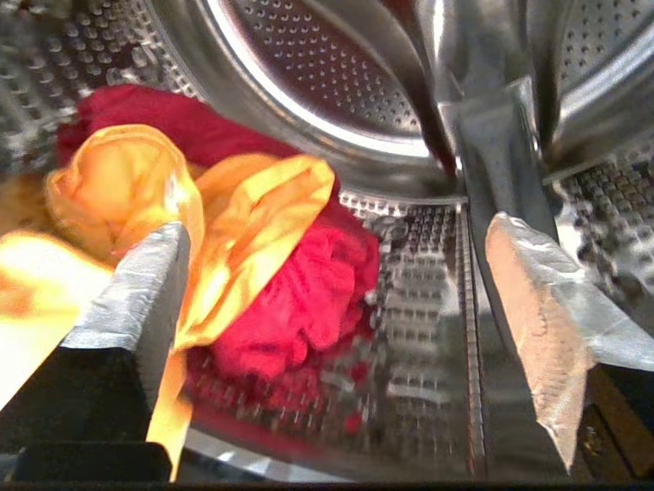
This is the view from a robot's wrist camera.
Question: distance from camera to the spot at pixel column 433, row 24? A rough figure will do.
Answer: approximately 44 centimeters

Question: Looking from the camera, how much further away is the spot at pixel column 624, row 144 than the spot at pixel column 307, row 254? A rough figure will do.
Answer: approximately 14 centimeters

Question: In terms of distance from the camera, by what margin does the spot at pixel column 616, row 159 exceed the spot at pixel column 285, row 356? A rough figure will do.
Answer: approximately 12 centimeters

Question: The spot at pixel column 261, row 148 — depth? A rough figure will do.
Answer: approximately 35 centimeters

Question: Kindly provide the distance between the spot at pixel column 433, row 24 and the spot at pixel column 307, row 254. A rough figure will do.
Answer: approximately 29 centimeters

